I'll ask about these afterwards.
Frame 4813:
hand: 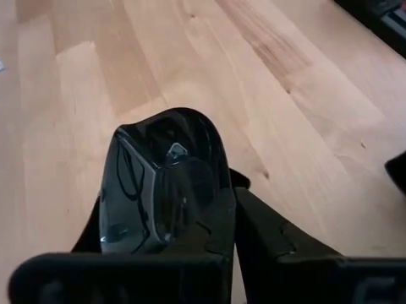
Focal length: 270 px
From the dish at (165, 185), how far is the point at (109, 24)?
about 27.9 centimeters

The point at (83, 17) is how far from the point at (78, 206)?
about 26.2 centimeters

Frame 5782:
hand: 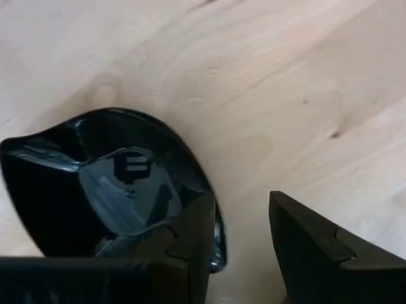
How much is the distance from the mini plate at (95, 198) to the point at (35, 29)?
about 8.3 centimeters

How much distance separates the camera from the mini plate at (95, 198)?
about 13.0 centimeters

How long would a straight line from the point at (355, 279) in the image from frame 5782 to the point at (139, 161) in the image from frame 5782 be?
about 9.8 centimeters

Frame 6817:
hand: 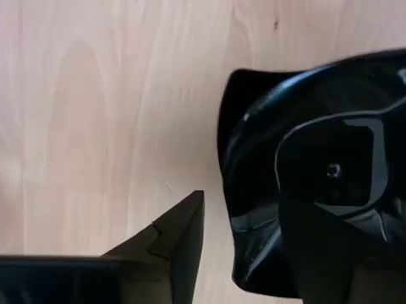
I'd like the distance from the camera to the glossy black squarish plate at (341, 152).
about 9.8 centimeters

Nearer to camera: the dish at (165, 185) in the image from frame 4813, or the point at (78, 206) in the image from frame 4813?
the dish at (165, 185) in the image from frame 4813

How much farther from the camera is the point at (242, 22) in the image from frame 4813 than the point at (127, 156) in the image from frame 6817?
14.1 centimeters

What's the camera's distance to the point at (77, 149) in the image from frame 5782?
about 12.4 centimeters

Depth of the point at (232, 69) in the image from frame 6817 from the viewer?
about 12.6 centimeters

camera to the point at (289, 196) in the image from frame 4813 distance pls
about 18.1 centimeters

